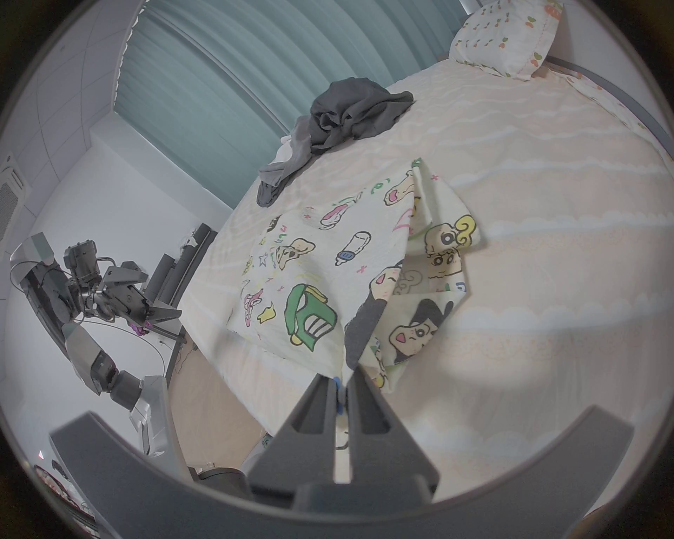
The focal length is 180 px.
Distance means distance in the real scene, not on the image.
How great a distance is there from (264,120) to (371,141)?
5.107 feet

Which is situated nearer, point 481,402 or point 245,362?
point 481,402

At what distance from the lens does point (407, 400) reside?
4.00 inches

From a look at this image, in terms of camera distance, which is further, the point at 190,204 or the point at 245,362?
the point at 190,204

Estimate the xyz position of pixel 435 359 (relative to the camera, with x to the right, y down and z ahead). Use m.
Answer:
(0.066, 0.059, 0.104)

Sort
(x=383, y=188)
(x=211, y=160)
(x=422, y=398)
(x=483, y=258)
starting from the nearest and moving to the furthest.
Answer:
(x=422, y=398)
(x=483, y=258)
(x=383, y=188)
(x=211, y=160)

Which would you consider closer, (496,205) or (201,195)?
(496,205)

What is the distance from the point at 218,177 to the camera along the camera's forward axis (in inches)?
75.57

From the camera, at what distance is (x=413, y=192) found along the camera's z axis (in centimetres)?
11.7

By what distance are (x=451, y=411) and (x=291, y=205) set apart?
0.457 m

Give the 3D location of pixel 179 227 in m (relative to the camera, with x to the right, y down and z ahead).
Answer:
(-2.140, -0.575, 1.955)

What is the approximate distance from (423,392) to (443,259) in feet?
0.334

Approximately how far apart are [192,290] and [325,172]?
33.80 inches

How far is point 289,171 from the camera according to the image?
535 millimetres

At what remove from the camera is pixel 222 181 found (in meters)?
1.988

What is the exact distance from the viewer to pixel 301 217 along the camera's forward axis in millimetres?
194

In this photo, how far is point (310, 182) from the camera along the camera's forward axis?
43.7 cm

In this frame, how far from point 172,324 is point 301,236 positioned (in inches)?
112.64

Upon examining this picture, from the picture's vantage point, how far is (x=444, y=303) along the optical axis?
0.356 feet

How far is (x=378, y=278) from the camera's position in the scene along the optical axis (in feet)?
0.324

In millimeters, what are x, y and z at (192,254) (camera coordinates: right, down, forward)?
(-1909, -207, 2016)

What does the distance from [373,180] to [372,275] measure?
21.2 cm

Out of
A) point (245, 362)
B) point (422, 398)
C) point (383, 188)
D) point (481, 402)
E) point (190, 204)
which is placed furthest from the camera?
point (190, 204)
